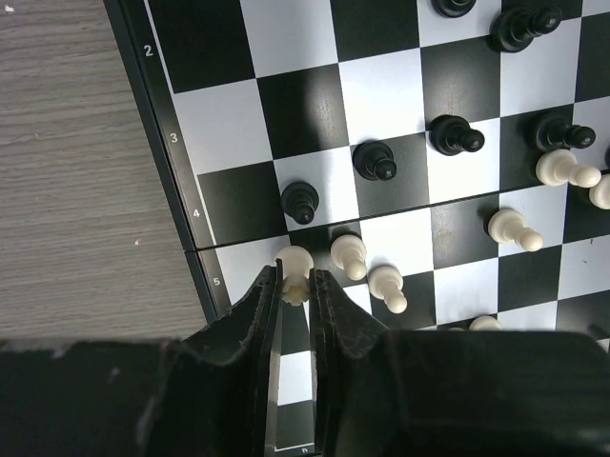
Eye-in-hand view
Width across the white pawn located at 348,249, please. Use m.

~0.014 meters

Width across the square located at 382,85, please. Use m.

~0.031 meters

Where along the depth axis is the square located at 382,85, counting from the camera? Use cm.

~14.3 centimeters

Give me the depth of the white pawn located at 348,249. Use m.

~0.158 meters

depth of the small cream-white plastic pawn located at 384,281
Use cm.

~16.6 centimeters

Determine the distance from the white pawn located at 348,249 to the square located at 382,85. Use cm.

~6.7 centimeters

